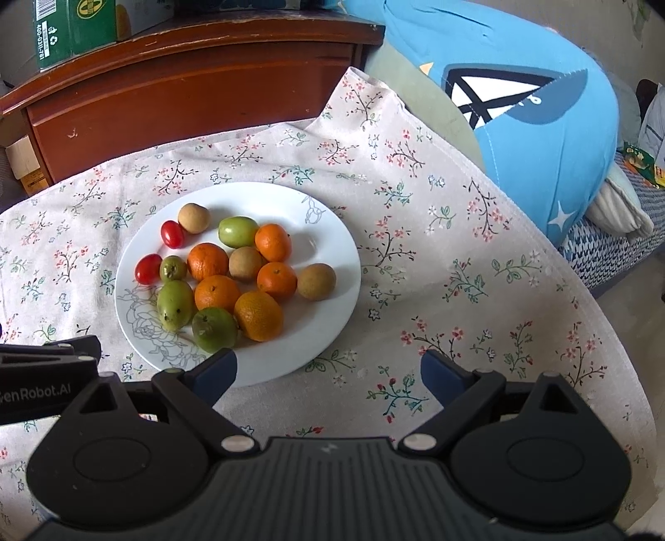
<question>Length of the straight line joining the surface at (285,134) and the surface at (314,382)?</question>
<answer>311 millimeters</answer>
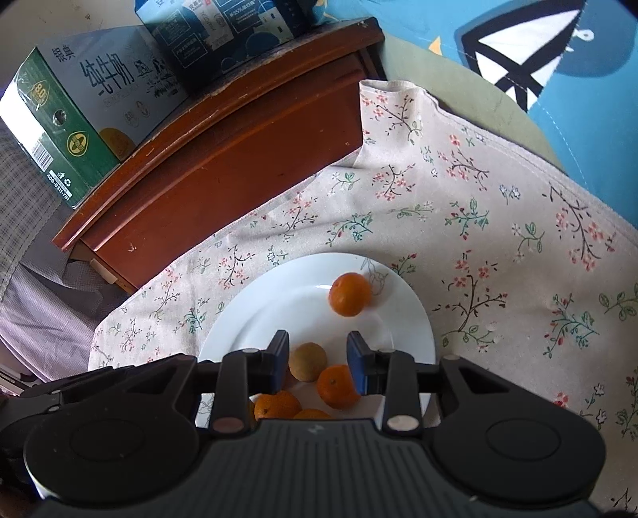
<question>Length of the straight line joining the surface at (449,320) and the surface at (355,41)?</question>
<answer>281 millimeters</answer>
